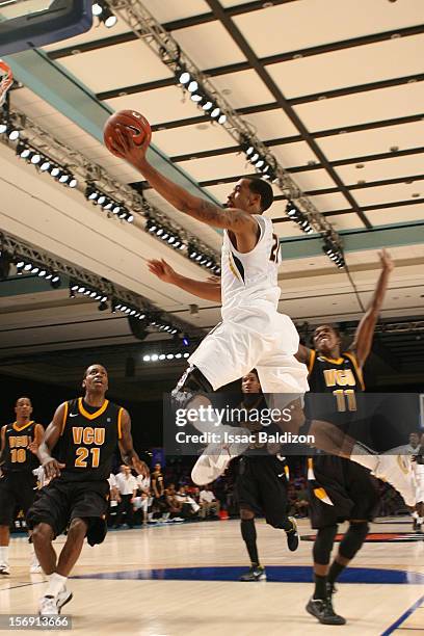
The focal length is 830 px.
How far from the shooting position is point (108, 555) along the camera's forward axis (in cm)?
1030

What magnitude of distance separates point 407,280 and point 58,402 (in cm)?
1466

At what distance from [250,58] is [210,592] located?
623cm

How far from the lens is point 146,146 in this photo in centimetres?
339

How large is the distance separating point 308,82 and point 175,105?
1.79 meters

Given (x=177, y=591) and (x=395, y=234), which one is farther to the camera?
(x=395, y=234)

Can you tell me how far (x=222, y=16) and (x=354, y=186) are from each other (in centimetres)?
533

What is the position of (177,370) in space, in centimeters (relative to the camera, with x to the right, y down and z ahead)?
(-116, 175, 2764)

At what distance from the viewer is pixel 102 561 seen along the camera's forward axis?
934cm

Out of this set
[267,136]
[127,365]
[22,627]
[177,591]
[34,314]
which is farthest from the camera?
[127,365]

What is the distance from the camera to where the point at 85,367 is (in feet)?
89.7

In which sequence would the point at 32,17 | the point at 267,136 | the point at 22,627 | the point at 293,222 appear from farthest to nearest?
the point at 293,222, the point at 267,136, the point at 22,627, the point at 32,17

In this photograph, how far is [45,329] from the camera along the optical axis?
73.9 feet

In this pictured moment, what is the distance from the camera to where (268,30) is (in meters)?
9.20

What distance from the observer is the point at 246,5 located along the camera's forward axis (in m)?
8.81

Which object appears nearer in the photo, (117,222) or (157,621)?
(157,621)

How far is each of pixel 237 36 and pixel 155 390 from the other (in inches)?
884

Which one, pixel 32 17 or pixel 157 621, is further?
pixel 157 621

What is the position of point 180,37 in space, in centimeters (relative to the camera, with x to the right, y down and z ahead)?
(-36, -320, 945)

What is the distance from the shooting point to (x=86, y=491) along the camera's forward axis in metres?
5.41

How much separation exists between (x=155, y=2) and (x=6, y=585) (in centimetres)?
601

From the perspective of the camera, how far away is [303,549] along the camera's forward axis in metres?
10.8

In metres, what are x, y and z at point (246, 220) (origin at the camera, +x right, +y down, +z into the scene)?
(0.16, -0.45, 3.79)
